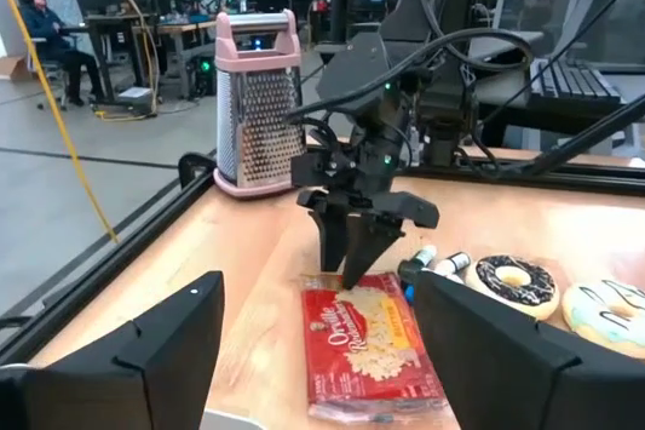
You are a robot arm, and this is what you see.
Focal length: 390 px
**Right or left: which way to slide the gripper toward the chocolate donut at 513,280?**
right

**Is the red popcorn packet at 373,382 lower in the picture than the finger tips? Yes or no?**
Yes

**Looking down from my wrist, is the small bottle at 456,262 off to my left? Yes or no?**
No

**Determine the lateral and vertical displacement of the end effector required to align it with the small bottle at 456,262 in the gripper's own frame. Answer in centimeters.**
18.0 to the right, 13.8 down

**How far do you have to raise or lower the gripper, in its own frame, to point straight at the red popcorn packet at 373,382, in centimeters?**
16.1 down

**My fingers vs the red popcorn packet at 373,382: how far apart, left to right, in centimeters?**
5.8 to the right

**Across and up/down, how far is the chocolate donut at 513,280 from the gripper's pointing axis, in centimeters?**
21.7 to the right, 13.4 down

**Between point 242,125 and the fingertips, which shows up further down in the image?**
The fingertips

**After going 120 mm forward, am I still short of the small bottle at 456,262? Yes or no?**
Yes

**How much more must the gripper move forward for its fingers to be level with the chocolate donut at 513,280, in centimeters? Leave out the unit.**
24.2

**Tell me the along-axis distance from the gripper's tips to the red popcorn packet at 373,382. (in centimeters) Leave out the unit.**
13.6

